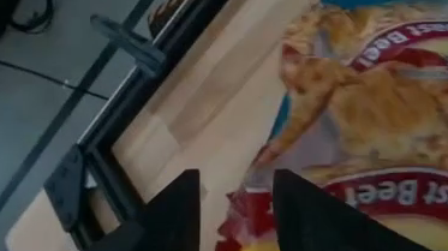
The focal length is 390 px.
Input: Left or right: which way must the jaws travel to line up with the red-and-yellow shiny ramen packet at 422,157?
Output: right
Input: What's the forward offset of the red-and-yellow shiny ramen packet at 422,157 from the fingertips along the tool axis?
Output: roughly 0.05 m
